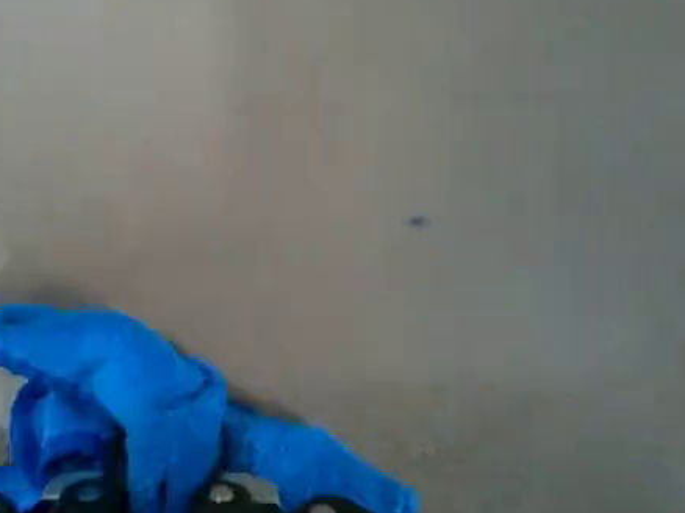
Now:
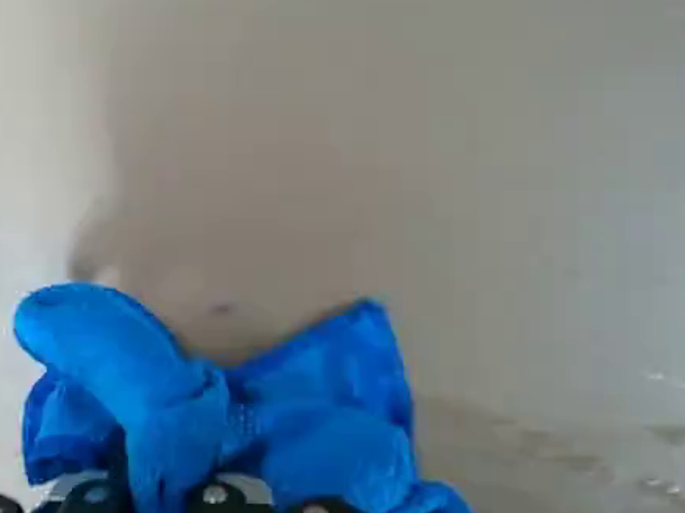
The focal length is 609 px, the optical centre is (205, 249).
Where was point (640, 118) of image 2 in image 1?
out of view
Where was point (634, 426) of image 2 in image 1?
out of view
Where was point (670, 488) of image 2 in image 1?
out of view
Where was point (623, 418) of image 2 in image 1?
out of view
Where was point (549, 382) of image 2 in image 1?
out of view
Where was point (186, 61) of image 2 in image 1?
out of view
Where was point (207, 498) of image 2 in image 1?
on the gripper
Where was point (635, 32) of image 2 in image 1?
out of view
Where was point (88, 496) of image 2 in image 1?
on the gripper
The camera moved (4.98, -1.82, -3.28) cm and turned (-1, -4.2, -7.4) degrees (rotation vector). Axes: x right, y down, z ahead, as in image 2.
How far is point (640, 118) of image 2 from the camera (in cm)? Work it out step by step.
In image 1: out of view, so can't triangulate
Depth: about 15.9 cm
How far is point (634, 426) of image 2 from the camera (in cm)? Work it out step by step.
In image 1: out of view, so can't triangulate
Depth: about 17.9 cm
